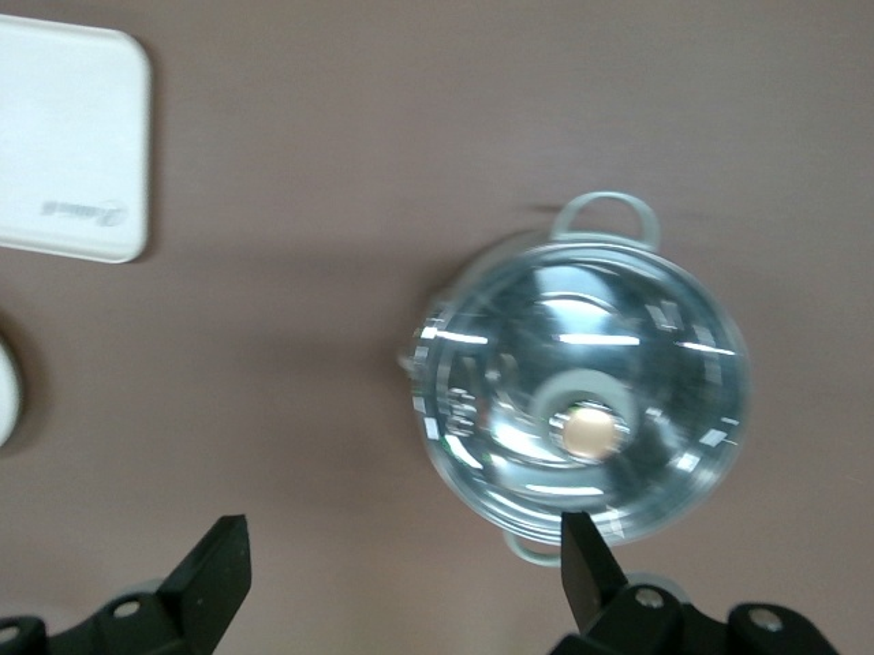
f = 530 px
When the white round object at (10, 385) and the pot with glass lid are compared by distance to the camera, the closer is the pot with glass lid.
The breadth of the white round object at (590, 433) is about 0.038 meters.
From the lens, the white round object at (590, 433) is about 0.352 meters away.
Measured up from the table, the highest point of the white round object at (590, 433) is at 0.178 meters.
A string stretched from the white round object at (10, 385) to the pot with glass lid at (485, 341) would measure 0.532 meters.
